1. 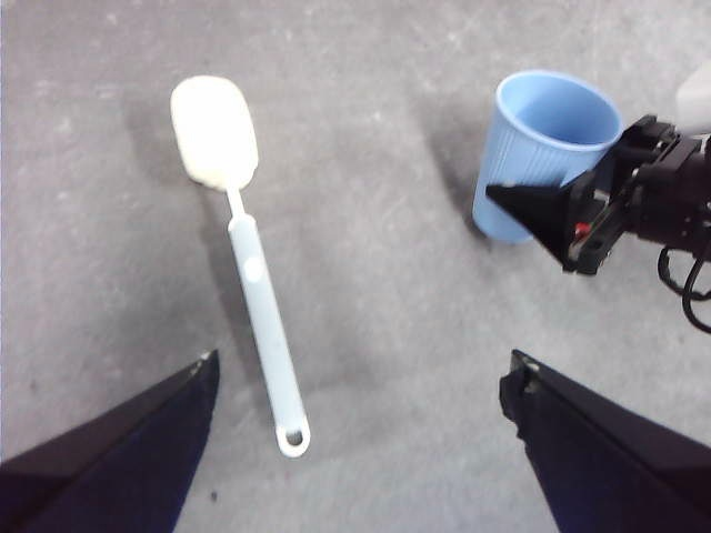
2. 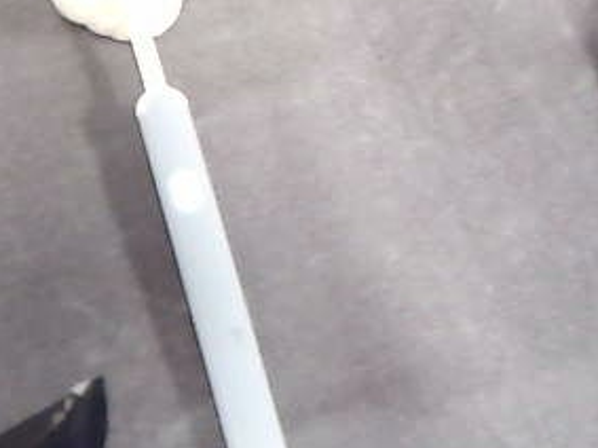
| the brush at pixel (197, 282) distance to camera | 33.5 centimetres |
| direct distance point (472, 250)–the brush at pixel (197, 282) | 11.1 centimetres |
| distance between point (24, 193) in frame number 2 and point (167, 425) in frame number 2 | 10.2 centimetres |
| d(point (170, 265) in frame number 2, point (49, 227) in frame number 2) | 4.5 centimetres |
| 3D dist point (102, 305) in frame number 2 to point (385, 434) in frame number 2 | 11.0 centimetres |
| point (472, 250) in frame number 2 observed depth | 37.6 centimetres |
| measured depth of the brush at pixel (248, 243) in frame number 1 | 35.1 centimetres |
